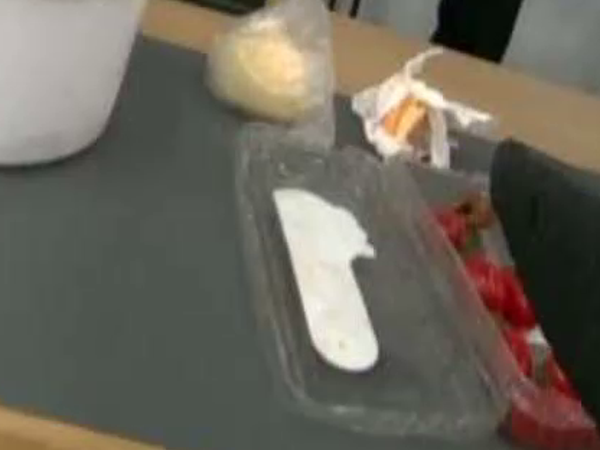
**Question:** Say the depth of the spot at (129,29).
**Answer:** 405 mm.

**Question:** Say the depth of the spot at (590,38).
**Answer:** 3655 mm.

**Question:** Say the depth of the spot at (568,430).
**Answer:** 357 mm.

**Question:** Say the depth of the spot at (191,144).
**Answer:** 486 mm.

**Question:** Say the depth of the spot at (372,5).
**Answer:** 3241 mm.

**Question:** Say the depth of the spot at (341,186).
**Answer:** 490 mm.

